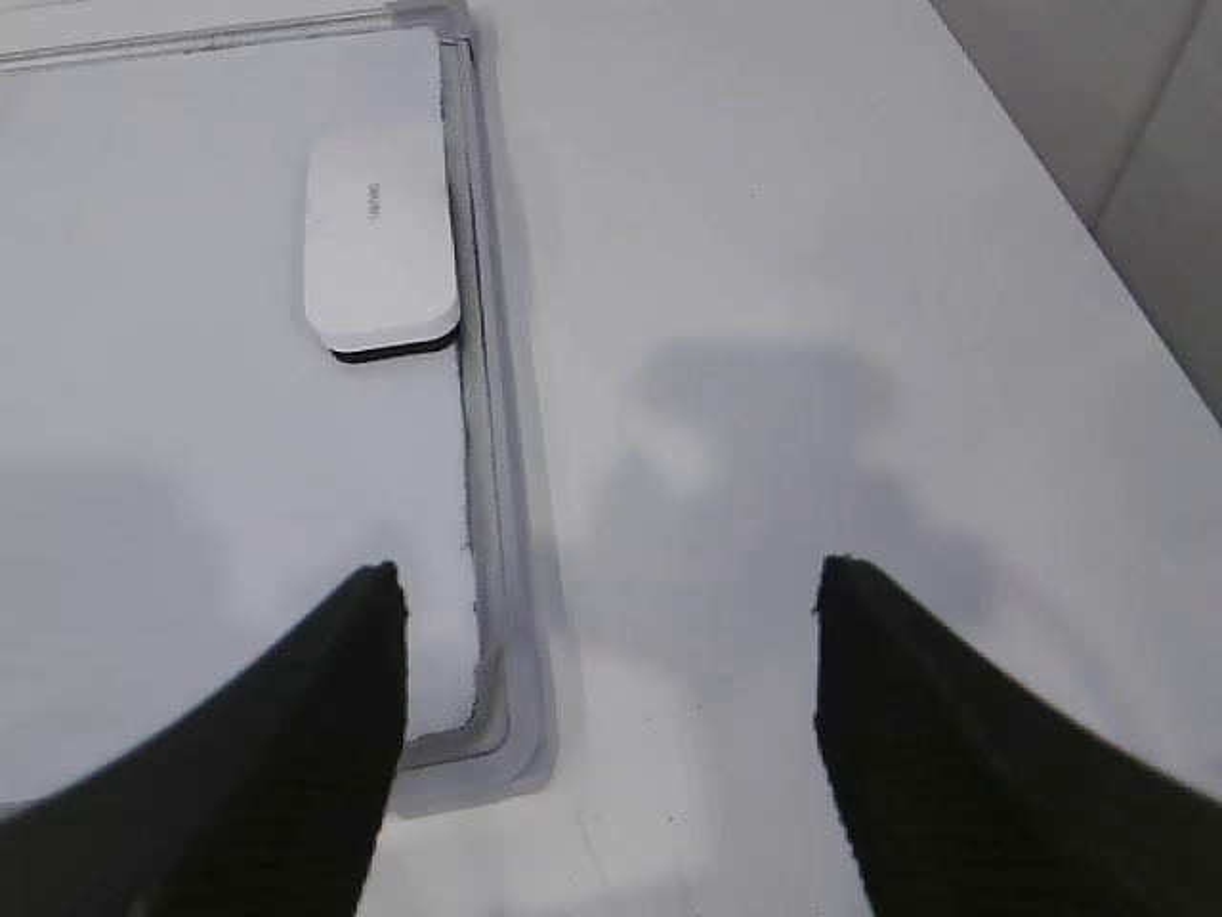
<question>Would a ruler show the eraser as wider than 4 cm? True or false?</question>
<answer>true</answer>
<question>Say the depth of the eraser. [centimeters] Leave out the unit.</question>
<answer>39.1</answer>
